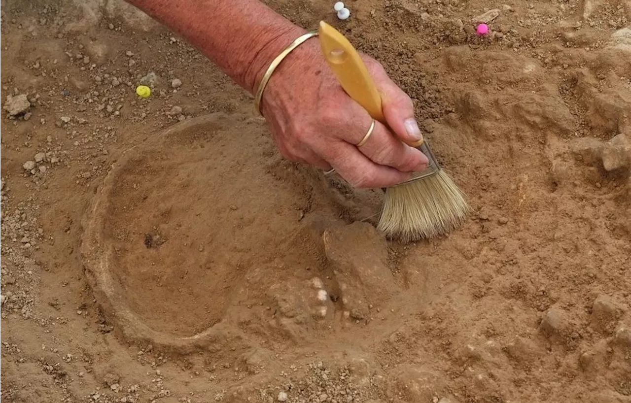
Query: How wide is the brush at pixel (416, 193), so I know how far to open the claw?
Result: ~5.1 centimetres
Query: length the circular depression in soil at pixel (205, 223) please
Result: ~23.8 centimetres
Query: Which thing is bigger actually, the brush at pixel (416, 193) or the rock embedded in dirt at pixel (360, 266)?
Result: the brush
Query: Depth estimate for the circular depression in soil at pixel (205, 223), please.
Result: ~83.1 centimetres
